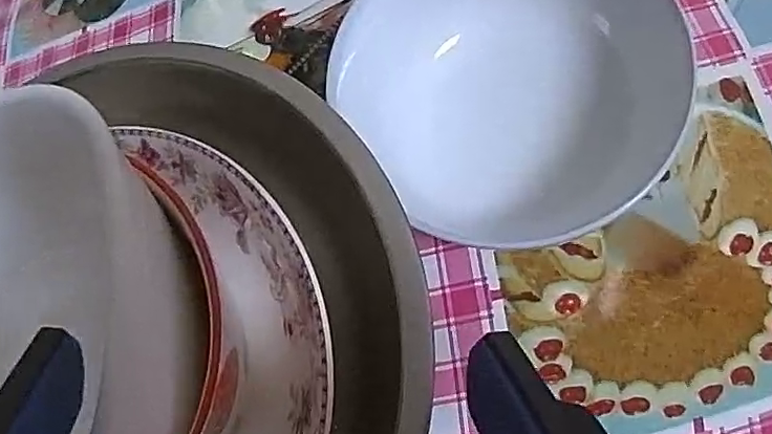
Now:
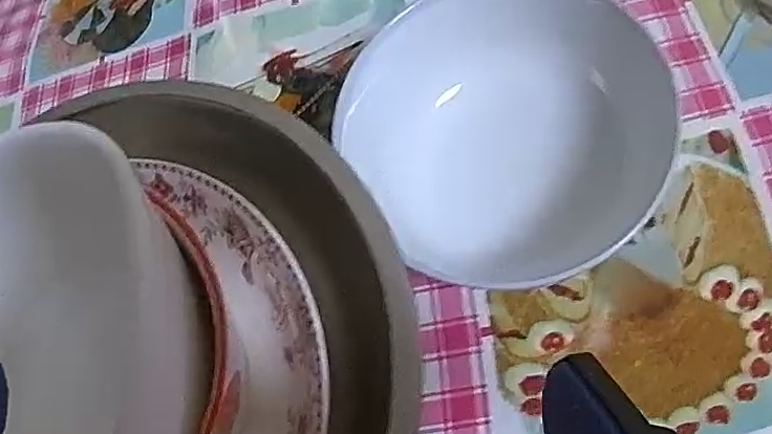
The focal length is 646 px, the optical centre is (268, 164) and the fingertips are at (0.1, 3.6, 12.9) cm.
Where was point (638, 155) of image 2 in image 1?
[647, 104]
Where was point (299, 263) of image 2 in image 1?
[296, 229]
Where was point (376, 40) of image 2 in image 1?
out of view
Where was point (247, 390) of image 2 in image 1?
[245, 366]
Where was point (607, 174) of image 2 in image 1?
[618, 125]
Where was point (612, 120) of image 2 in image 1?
[618, 68]
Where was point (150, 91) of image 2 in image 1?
[133, 55]
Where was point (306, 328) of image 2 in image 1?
[307, 298]
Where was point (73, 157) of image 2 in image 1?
[50, 123]
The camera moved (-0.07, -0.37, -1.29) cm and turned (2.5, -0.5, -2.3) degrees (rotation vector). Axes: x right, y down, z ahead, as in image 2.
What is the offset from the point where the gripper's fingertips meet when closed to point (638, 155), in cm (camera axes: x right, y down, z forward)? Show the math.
In image 1: (647, 104)
Lens distortion: too large to triangulate
Estimated depth ≈ 18.4 cm
Right of the camera ≈ 11.9 cm
Down from the camera ≈ -0.3 cm
From the fingertips = (right, down, depth) - fingertips = (11.9, -0.3, 18.4) - (0.1, 3.6, 12.9) = (11.8, -3.9, 5.5) cm
Is that point where the fingertips would close? no
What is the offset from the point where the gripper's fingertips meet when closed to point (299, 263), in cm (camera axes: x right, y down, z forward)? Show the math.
In image 1: (296, 229)
Lens distortion: small
Without the rotation = (296, 229) rotated by (-2.5, 0.5, 2.3) degrees = (299, 259)
Disparity in y = 259 - 263 = -4 px, too small to triangulate
Estimated depth ≈ 20.0 cm
Right of the camera = (x - centre x) · depth / focal length = (299 - 268) · 20.0 / 646 = 1.0 cm
Down from the camera = (y - centre y) · depth / focal length = (263 - 164) · 20.0 / 646 = 3.1 cm
From the fingertips = (right, down, depth) - fingertips = (1.0, 3.1, 20.0) - (0.1, 3.6, 12.9) = (0.9, -0.5, 7.1) cm
Is that point where the fingertips would close? no
